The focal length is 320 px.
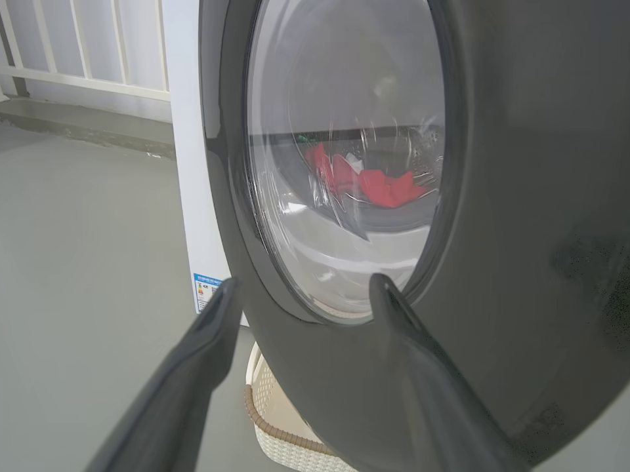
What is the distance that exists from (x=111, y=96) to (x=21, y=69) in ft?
0.968

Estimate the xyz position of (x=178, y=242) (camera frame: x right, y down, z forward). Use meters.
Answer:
(-0.345, 0.016, 0.805)

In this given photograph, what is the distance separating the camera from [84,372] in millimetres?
549

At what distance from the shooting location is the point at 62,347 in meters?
0.568

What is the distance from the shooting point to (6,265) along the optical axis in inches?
26.93

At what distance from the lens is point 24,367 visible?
52.8 centimetres

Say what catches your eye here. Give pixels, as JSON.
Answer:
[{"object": "blue sticker", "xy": [206, 292]}]

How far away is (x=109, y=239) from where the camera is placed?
0.791 m

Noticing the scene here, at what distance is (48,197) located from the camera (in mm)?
877

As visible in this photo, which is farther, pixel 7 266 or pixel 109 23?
pixel 109 23

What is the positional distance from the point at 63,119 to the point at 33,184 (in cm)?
25.9

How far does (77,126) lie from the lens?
1.012 meters

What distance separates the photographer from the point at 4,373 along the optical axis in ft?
1.679

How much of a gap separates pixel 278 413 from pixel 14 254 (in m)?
0.701

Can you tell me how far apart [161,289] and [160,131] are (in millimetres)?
592

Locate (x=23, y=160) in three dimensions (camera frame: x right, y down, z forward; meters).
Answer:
(-0.960, -0.247, 1.013)

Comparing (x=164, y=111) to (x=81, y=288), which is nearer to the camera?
(x=81, y=288)

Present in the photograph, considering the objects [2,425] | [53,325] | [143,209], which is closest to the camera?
[2,425]
